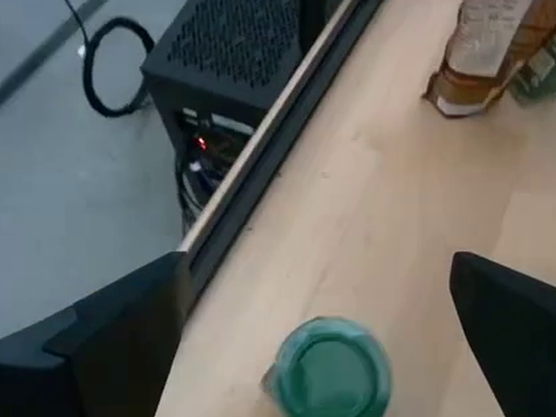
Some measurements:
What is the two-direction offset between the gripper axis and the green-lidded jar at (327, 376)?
right: 0.7 cm, down: 6.0 cm
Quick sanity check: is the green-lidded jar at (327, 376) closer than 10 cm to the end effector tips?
yes
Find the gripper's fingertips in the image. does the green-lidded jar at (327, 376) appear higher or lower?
lower
